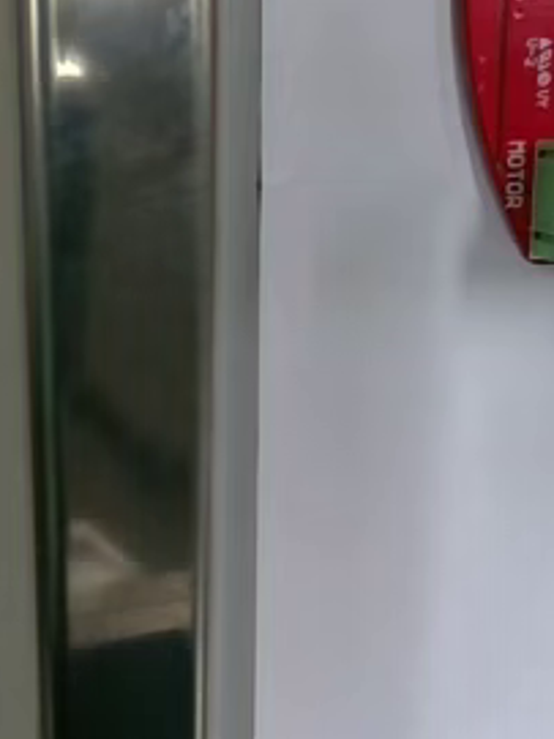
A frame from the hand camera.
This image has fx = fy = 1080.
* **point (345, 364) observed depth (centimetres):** 11.8
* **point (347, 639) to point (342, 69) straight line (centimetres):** 6.2
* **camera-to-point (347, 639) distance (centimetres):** 12.4
